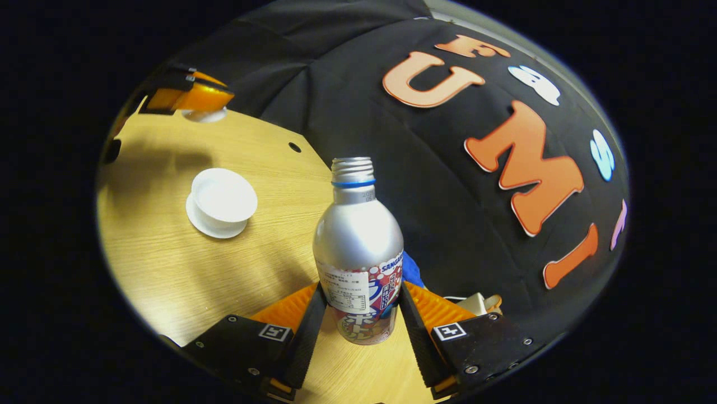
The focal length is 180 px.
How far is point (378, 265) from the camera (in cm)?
9.5
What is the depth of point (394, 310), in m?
0.120
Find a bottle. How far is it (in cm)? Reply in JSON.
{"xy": [358, 247], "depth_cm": 9.4}
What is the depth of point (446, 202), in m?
0.442
